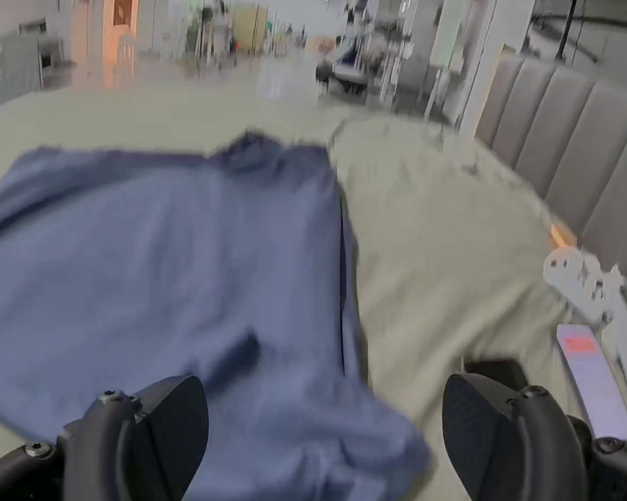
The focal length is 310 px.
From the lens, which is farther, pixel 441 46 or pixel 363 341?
pixel 441 46

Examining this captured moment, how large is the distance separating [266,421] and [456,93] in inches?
162.15

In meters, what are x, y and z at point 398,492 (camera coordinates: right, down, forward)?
(0.055, 0.163, 0.159)

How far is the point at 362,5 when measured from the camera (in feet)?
9.991

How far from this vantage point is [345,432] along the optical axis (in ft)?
0.592

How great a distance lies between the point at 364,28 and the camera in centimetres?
319.2

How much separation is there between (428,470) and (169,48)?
293.94 inches

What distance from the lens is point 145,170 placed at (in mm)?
436

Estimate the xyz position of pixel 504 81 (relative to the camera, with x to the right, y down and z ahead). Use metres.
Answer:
(0.615, -0.549, 0.761)

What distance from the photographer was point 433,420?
208mm

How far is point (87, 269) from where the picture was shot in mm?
266

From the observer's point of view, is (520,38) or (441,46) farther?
(441,46)

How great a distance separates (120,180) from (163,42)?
7079 millimetres

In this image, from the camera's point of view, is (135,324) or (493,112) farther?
(493,112)

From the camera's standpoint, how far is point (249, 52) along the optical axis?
5.863 meters

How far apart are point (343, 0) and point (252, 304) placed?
23.884 feet

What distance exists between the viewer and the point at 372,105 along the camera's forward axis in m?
3.449

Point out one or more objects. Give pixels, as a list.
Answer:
- phone (593, 382)
